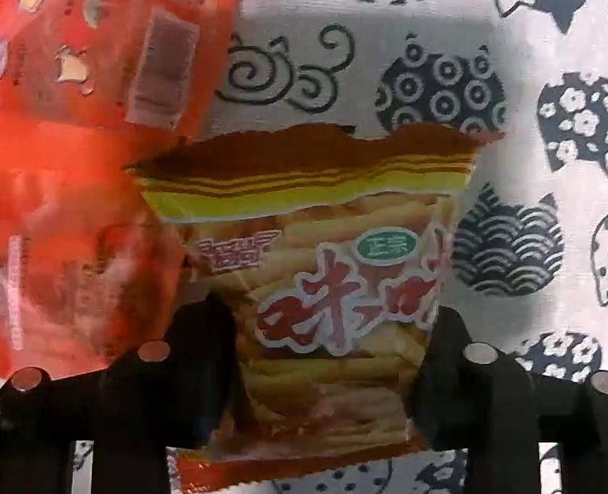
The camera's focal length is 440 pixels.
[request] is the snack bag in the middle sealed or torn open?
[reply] it looks sealed and still puffed up.
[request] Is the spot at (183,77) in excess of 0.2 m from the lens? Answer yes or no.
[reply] no
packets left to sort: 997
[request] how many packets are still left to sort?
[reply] there are 997 packets left to sort.
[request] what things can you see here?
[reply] i can see a yellow and brown snack bag, some orange-red packaging on the left, a cat-print cloth and the black gripper fingers.
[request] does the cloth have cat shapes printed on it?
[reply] yes, it does
